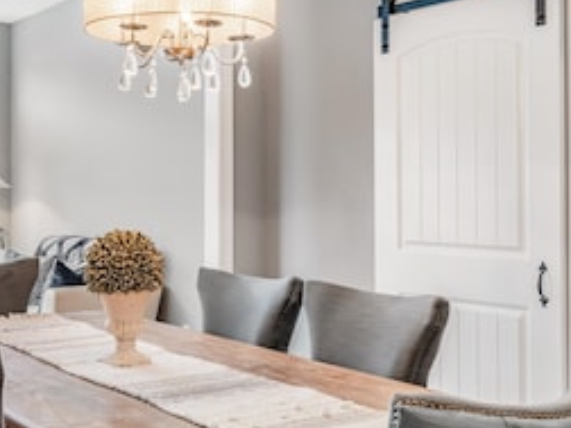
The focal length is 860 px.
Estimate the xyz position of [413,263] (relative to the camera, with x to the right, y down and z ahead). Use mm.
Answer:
(550, 215, 3898)

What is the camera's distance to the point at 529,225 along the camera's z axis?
3.46 metres

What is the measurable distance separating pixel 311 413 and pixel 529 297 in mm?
1669

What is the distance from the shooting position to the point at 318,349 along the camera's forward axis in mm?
2890

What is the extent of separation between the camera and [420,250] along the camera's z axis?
12.7ft

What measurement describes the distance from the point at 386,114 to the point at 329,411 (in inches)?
84.5

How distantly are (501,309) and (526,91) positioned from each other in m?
0.86

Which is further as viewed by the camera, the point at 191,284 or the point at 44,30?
the point at 44,30

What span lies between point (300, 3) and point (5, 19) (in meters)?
3.93

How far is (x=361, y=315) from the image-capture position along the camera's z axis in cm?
279

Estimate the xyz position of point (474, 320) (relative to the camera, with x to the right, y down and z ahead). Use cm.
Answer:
(76, 43, 368)

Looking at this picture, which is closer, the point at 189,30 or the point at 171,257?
the point at 189,30

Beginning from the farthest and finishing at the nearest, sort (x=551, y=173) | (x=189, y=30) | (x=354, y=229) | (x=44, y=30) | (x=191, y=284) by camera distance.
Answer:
(x=44, y=30) > (x=191, y=284) > (x=354, y=229) > (x=551, y=173) > (x=189, y=30)

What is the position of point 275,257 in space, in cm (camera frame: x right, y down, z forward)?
(-6, 23, 466)

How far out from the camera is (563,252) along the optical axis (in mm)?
3361

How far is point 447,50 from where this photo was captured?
374cm

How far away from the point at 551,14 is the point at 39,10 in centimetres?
482

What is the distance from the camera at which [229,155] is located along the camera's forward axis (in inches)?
179

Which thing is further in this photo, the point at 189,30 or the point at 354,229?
the point at 354,229

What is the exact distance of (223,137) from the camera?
455 centimetres

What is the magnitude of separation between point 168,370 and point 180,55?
0.95 metres

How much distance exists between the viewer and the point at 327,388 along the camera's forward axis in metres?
2.33

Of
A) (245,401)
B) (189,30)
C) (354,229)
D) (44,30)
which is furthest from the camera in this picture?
(44,30)
